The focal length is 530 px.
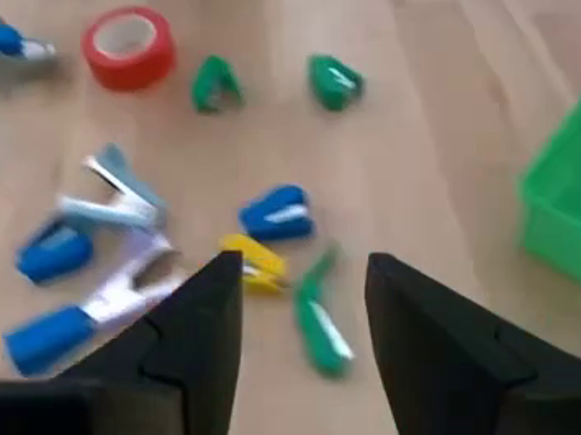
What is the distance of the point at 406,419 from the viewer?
3.48 inches

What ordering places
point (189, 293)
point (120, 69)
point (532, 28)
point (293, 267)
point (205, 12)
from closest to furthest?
point (189, 293)
point (293, 267)
point (120, 69)
point (532, 28)
point (205, 12)

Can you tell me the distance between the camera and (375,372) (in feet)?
0.853

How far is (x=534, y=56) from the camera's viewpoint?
14.09 inches

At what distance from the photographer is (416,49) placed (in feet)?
1.207

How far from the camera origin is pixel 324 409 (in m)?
0.252

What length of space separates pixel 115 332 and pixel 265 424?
0.091m

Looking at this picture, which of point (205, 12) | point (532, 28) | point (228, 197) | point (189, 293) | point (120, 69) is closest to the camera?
point (189, 293)

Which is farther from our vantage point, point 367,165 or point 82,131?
point 82,131

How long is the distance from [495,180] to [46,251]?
0.834 ft

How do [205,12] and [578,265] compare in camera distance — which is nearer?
[578,265]

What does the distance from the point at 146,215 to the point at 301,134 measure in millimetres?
109

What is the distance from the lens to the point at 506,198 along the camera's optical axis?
0.304 m

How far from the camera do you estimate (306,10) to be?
0.395 m

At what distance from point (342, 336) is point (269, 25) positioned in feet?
0.785

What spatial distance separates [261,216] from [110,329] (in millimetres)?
98

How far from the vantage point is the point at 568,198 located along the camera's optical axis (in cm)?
30.1

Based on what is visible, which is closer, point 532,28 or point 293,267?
point 293,267

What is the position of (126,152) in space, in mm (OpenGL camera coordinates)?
(-105, 42, -334)

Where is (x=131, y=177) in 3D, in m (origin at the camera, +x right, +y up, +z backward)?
(-0.092, 0.023, -0.302)

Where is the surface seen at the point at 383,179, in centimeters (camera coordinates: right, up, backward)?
(5.4, 2.3, -31.5)

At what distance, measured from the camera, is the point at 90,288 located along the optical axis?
28.8 cm

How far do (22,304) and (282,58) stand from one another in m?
0.230
